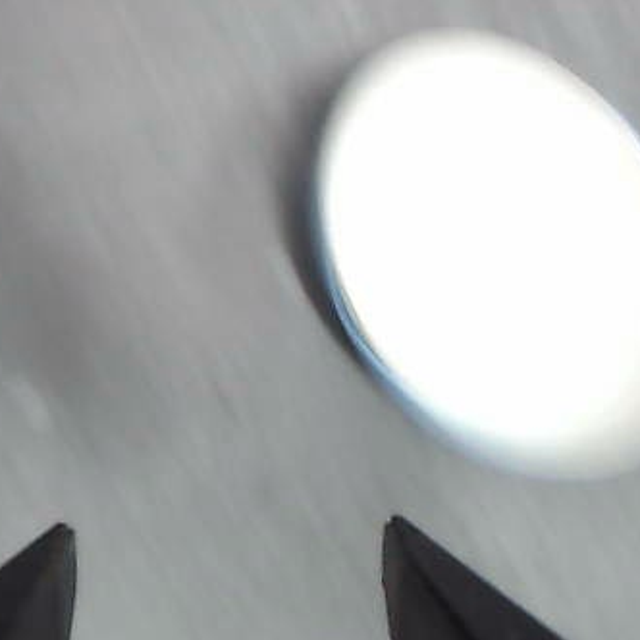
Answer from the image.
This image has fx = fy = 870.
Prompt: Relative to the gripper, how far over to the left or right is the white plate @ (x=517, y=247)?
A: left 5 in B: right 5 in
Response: B: right 5 in

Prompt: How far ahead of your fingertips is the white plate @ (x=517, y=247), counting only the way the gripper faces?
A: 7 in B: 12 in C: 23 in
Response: B: 12 in

